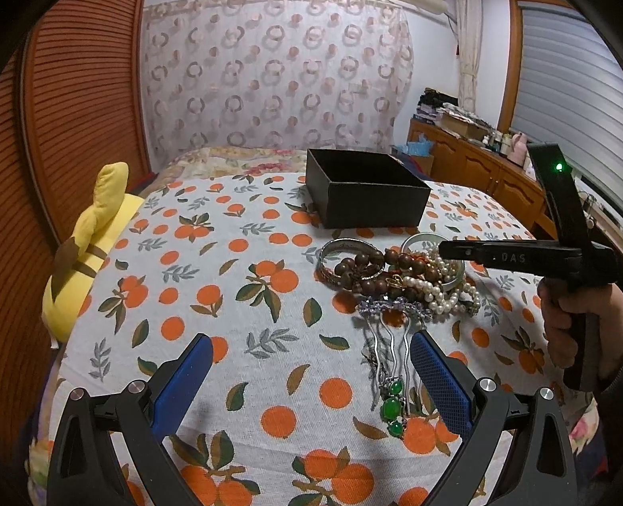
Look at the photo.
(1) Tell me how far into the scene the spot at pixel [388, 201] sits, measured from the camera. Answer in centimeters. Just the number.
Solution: 26.1
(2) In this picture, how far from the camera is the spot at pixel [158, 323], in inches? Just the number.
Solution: 6.4
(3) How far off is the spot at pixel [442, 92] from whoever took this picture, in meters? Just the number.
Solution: 1.647
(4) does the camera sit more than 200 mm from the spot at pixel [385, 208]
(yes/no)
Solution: Yes
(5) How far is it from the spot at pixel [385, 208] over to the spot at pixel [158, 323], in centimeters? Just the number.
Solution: 25.3
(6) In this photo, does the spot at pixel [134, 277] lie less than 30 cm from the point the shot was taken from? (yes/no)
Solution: Yes
